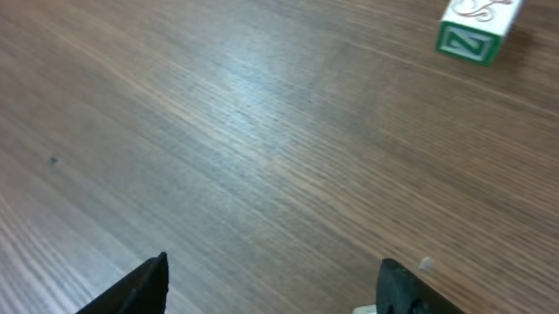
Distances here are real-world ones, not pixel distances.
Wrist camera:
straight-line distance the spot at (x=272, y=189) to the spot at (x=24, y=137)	21.3 cm
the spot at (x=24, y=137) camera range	28.1 cm
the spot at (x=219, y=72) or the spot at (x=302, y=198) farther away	the spot at (x=219, y=72)
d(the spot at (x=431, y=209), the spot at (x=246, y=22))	17.1 cm
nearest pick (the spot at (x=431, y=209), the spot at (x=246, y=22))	the spot at (x=431, y=209)
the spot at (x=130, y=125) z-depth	25.4 cm
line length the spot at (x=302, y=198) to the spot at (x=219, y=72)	10.5 cm
